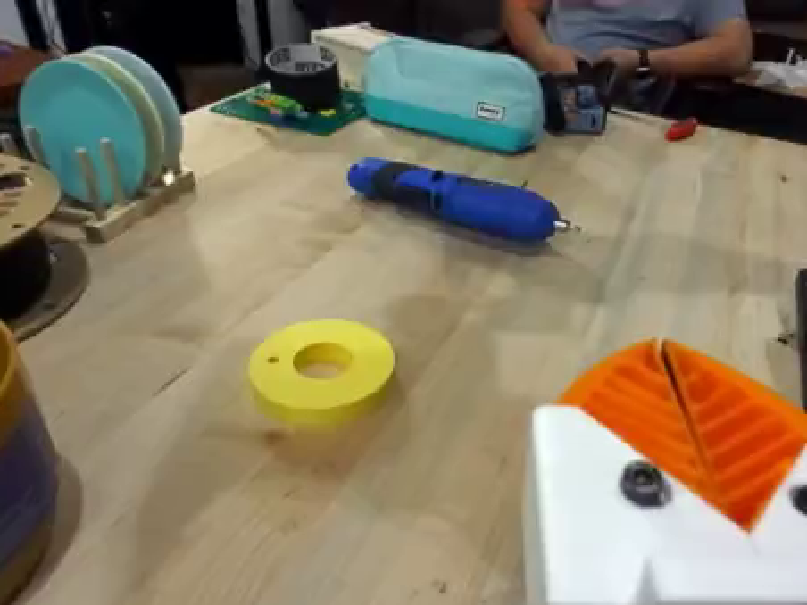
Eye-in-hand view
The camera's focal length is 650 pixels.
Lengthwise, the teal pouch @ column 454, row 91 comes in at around 0.230 m.
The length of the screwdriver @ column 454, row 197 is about 0.214 m.
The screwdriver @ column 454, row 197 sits 0.582 m from the camera.
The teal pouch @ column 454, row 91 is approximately 0.105 m in width.
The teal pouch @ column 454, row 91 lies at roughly 0.761 m from the camera.
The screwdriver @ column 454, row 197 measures 0.045 m across.
